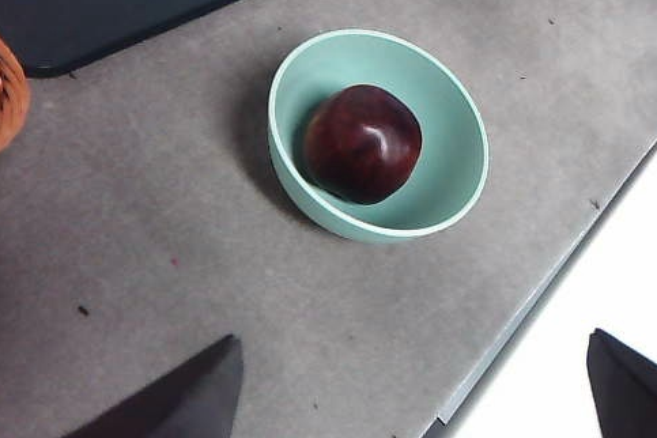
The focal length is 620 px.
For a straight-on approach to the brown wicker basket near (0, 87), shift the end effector 15.9 centimeters left and 2.9 centimeters up.
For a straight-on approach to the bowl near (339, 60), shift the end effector 4.5 centimeters left and 2.3 centimeters up.
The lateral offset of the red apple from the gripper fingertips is 2.8 centimeters left.
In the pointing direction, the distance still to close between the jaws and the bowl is 25.1 centimeters.
